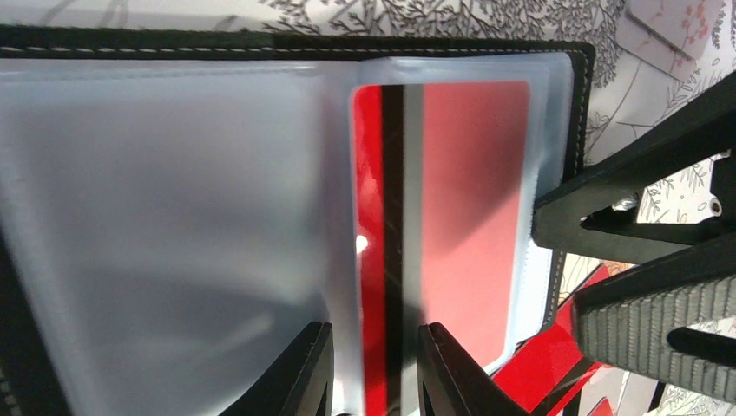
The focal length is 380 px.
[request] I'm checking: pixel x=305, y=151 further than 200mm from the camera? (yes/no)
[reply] No.
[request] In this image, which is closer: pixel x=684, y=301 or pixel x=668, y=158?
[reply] pixel x=684, y=301
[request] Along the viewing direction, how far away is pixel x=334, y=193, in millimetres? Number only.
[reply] 82
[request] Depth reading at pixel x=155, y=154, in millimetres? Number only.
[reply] 66
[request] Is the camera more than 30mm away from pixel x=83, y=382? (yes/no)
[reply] Yes.
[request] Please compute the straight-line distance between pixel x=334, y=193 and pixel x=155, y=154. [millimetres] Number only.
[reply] 35
